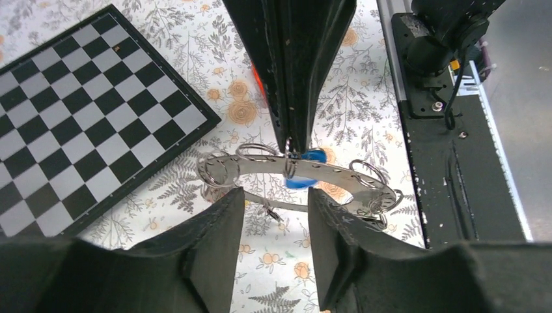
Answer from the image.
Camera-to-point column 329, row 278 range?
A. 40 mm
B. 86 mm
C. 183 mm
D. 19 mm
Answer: B. 86 mm
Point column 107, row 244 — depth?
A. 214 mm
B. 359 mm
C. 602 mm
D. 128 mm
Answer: B. 359 mm
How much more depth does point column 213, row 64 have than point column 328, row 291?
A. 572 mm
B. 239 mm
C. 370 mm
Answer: C. 370 mm
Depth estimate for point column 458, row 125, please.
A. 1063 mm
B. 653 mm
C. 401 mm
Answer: C. 401 mm
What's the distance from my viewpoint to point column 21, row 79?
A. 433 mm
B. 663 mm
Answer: A. 433 mm
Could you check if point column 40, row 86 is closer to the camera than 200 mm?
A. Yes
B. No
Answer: B. No
